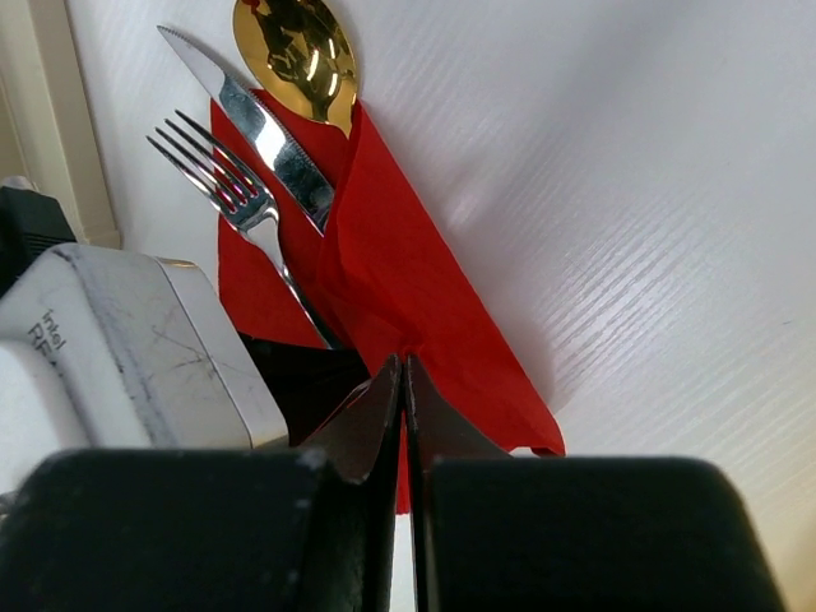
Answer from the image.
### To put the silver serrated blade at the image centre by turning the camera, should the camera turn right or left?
left

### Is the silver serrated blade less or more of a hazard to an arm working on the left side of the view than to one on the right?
more

